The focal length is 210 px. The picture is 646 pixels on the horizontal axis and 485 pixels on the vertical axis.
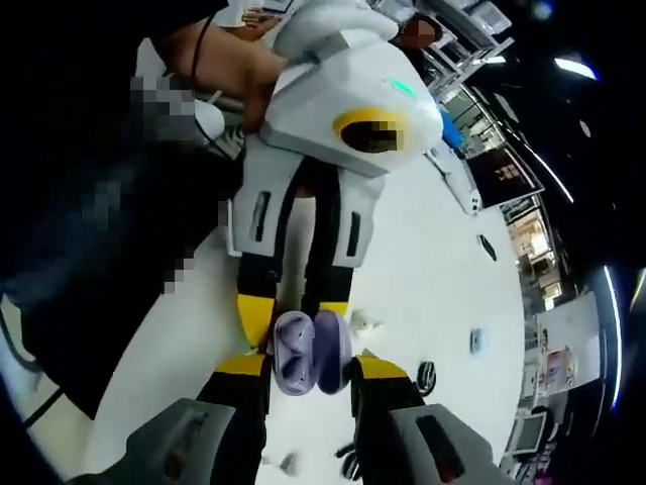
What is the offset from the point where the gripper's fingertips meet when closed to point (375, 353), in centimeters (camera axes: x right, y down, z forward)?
(4.3, 3.2, 4.5)

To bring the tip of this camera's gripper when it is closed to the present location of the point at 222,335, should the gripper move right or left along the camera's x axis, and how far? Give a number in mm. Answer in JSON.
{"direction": "left", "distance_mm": 72}

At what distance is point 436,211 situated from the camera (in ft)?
1.110

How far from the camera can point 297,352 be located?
0.104 meters

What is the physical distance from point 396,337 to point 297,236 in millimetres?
137

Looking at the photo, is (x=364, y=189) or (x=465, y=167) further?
(x=465, y=167)

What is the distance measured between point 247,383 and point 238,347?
0.182ft

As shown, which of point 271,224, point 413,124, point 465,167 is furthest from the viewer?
point 465,167

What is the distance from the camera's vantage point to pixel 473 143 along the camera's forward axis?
3.684 m

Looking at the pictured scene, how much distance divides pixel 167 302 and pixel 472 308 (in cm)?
43.0

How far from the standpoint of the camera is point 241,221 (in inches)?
3.99

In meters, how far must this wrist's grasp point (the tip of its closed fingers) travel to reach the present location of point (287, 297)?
0.048

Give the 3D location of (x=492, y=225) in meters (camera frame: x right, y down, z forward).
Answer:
(0.706, -0.120, 0.628)

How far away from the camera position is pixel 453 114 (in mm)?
3758

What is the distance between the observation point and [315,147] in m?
0.090

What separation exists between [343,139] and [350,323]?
0.463ft

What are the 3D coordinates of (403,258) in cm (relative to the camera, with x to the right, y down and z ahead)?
(10.4, 0.3, 23.7)

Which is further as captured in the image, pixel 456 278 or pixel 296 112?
pixel 456 278

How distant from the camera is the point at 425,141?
7.1 centimetres

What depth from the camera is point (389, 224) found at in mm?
246

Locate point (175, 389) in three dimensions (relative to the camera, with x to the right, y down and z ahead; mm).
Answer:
(-88, 84, 93)

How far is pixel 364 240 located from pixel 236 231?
75mm

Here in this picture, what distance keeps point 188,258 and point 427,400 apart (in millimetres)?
282

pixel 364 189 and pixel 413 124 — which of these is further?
pixel 364 189

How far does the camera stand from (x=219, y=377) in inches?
2.93

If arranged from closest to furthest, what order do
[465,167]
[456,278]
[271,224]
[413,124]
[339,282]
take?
[413,124]
[271,224]
[339,282]
[456,278]
[465,167]

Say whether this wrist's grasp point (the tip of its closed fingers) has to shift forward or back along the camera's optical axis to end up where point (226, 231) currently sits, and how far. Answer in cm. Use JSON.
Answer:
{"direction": "forward", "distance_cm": 2.2}
